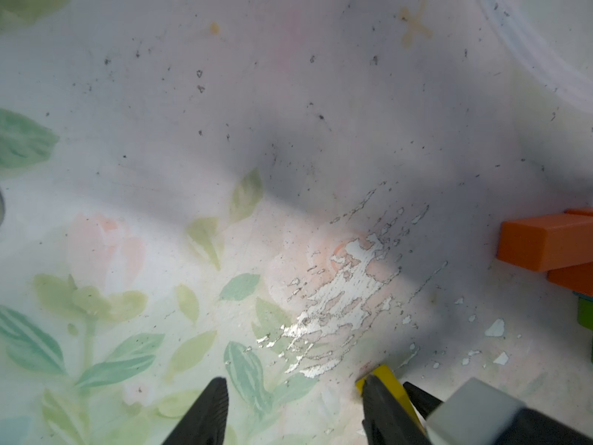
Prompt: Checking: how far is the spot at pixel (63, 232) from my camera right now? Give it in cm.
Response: About 13.0 cm.

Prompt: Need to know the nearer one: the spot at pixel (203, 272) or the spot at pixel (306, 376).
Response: The spot at pixel (203, 272).

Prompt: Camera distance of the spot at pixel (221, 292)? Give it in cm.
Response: About 15.4 cm.

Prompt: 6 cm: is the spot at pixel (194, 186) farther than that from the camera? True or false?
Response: True.

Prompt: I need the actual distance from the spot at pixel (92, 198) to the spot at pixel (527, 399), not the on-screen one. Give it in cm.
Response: About 40.3 cm.

